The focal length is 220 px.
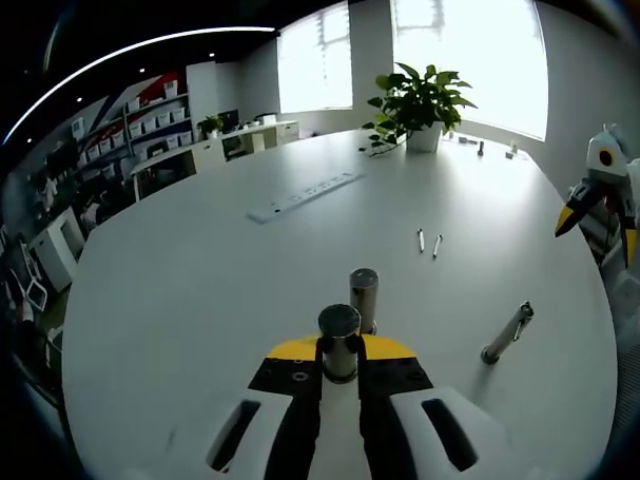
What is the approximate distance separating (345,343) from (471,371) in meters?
0.12

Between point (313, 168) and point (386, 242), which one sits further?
point (313, 168)

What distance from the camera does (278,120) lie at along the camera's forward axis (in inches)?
145.65

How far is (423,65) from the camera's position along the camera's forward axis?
1669 millimetres

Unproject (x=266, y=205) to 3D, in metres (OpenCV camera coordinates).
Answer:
(-0.102, -0.066, 0.411)

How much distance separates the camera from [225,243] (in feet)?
1.03

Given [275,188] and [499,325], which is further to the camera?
[275,188]

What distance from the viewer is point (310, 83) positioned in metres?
2.90

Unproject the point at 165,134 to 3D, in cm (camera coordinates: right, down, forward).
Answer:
(-327.8, -216.5, 343.6)

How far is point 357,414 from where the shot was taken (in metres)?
0.12

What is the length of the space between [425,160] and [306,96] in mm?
3261

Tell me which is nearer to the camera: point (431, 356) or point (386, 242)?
point (431, 356)

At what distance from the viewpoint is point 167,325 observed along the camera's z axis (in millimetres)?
189

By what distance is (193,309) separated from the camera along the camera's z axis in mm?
209

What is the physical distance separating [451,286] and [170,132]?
17.062 feet

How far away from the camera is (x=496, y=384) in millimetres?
107

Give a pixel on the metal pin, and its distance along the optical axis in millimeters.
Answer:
[340, 325], 102 millimeters

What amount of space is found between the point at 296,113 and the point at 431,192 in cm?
360.2
